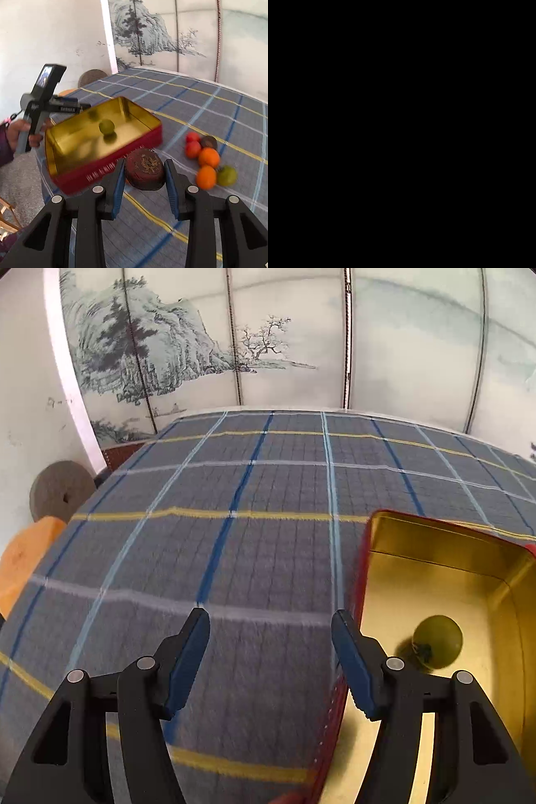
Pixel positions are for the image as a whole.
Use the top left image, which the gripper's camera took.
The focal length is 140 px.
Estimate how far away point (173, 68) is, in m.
1.27
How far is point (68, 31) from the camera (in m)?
1.20
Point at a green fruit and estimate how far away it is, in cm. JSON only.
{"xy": [106, 126], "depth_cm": 31.0}
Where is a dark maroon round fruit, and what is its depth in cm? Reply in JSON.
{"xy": [144, 173], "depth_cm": 10.2}
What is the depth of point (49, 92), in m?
0.23
